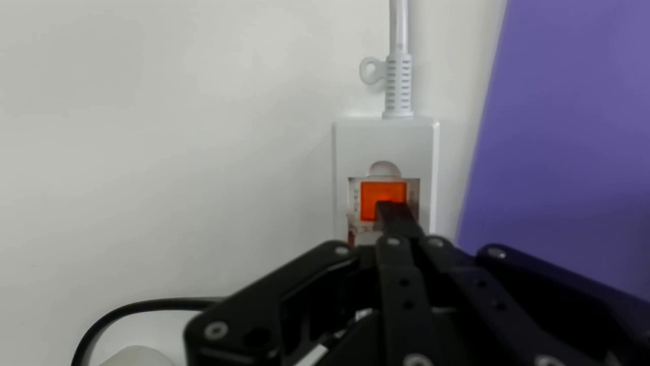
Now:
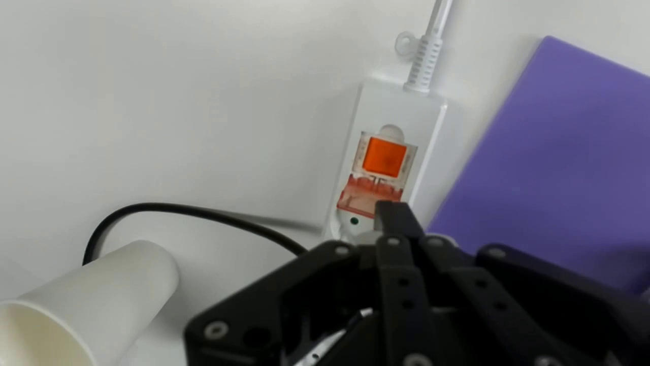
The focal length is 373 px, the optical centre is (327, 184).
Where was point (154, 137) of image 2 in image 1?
[121, 218]
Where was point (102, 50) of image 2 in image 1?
[47, 138]
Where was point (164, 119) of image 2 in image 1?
[128, 194]
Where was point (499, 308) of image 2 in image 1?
on the gripper
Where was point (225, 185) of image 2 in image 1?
[212, 250]
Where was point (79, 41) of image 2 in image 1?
[23, 137]
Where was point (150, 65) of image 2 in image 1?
[100, 139]
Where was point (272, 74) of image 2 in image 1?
[231, 106]
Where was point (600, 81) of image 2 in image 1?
out of view
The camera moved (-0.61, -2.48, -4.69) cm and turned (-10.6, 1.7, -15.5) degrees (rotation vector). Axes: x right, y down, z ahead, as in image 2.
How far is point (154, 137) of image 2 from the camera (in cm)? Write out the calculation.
Same point in image 1: (121, 218)
Lens distortion: small
Without the rotation = (121, 218) rotated by (10.6, -1.7, 15.5) degrees = (111, 90)
Disparity in y = 90 - 137 = -47 px
Pixels from centre = 90 - 184 = -94 px
Depth = (focal length * move down - pixels from centre * move ahead) / disparity = (373 * (-2.48) - (-94) * (-4.69)) / (-47) = (-925.04 - 440.86) / (-47) = -1365.9 / (-47) = 29.1 cm
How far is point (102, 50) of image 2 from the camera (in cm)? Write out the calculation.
Same point in image 1: (47, 138)
Lens distortion: small
Without the rotation = (47, 138) rotated by (10.6, -1.7, 15.5) degrees = (46, -19)
Disparity in y = -19 - 50 = -69 px
Pixels from centre = -19 - 184 = -203 px
Depth = (focal length * move down - pixels from centre * move ahead) / disparity = (373 * (-2.48) - (-203) * (-4.69)) / (-69) = (-925.04 - 952.07) / (-69) = -1877.11 / (-69) = 27.2 cm
